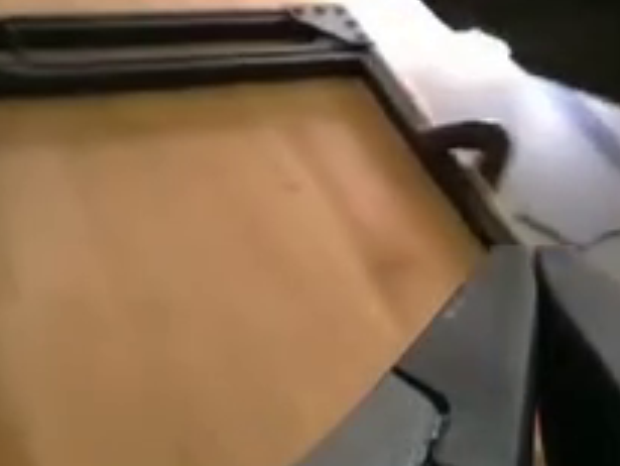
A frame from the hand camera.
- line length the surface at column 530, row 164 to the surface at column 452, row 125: 161.0 centimeters.
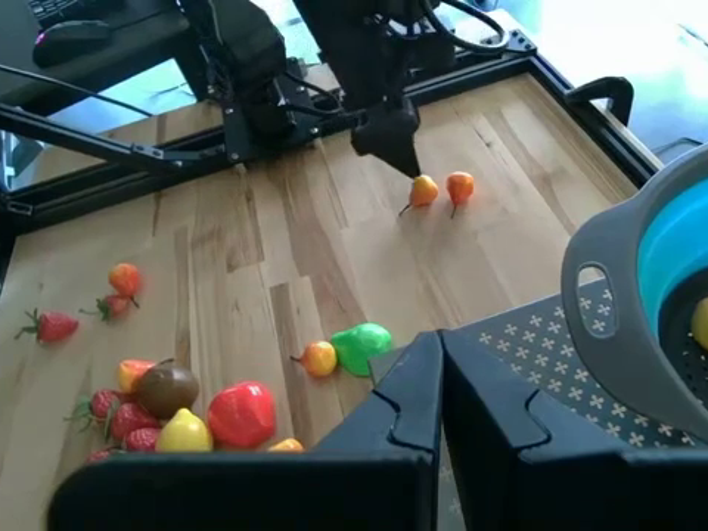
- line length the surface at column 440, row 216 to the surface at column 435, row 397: 46.4 centimeters.
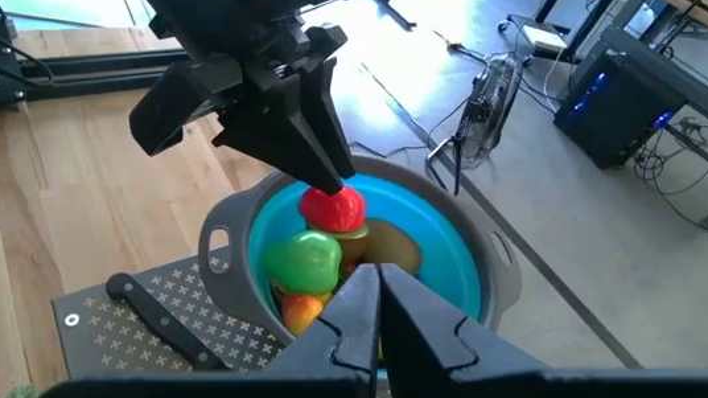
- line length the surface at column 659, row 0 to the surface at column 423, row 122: 177.1 centimeters.
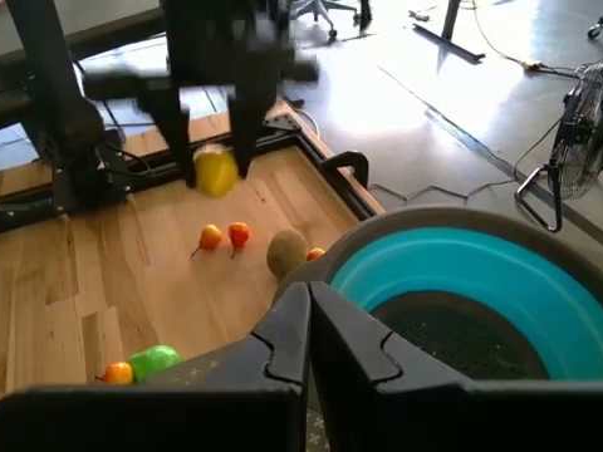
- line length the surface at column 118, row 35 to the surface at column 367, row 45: 266.1 centimeters.
